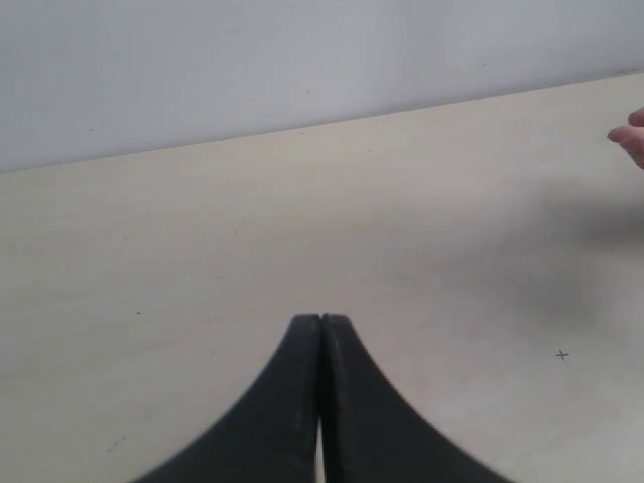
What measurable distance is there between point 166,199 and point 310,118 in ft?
0.73

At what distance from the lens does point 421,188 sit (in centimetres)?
53.2

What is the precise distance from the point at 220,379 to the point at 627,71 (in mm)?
742

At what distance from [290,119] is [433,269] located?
0.985 feet

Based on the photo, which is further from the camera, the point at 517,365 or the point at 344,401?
the point at 517,365

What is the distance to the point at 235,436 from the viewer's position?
0.224 ft

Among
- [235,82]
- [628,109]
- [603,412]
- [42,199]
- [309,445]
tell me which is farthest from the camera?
[628,109]

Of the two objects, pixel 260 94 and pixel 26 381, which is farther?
pixel 260 94

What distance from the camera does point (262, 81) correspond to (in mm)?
598

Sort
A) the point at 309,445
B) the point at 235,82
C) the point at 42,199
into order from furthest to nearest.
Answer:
the point at 235,82, the point at 42,199, the point at 309,445

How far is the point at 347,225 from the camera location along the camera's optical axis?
1.601 ft

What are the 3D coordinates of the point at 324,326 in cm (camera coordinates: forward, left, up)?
(10.8, -0.1, -2.3)

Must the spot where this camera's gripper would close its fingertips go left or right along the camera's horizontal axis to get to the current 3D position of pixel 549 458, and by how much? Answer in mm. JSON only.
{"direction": "right", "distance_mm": 142}

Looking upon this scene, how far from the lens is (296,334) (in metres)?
0.10

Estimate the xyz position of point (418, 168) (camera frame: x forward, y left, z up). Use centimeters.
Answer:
(56.2, -11.1, 5.7)

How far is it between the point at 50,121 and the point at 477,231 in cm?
47.6

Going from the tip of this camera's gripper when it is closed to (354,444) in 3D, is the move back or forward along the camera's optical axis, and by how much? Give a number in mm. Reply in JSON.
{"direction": "back", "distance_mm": 53}

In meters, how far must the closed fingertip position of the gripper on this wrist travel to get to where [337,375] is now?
0.03

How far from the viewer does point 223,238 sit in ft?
1.57

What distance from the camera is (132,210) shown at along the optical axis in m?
0.52

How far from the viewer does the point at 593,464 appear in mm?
310

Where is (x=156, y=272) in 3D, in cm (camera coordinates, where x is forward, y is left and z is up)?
(44.5, 14.7, -4.8)

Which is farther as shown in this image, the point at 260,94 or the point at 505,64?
the point at 505,64

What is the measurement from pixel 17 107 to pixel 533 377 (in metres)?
0.56

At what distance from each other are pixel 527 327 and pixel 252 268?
0.23 m

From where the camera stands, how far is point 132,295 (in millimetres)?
425

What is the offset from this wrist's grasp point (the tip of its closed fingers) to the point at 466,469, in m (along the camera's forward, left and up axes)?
(-0.058, -0.016, 0.001)
